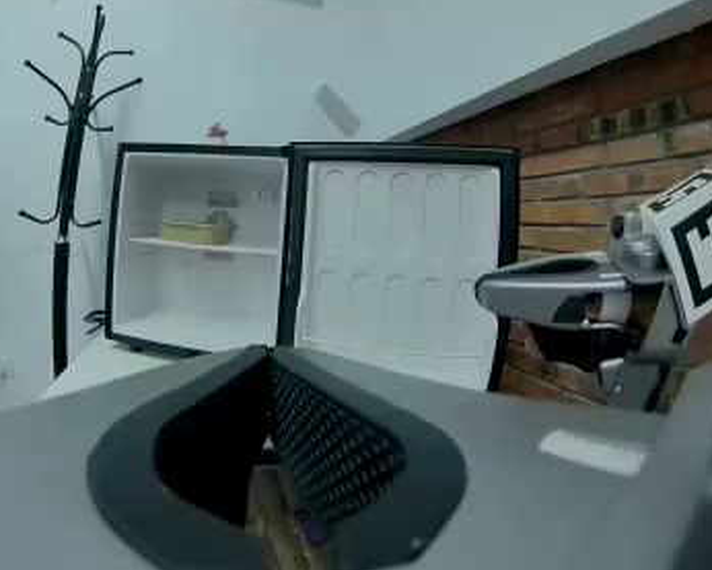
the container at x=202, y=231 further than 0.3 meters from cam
Yes

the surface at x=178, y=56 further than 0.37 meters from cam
Yes

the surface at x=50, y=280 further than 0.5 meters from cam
Yes

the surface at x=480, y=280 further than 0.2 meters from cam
Yes

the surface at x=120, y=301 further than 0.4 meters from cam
Yes

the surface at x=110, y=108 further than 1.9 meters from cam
No

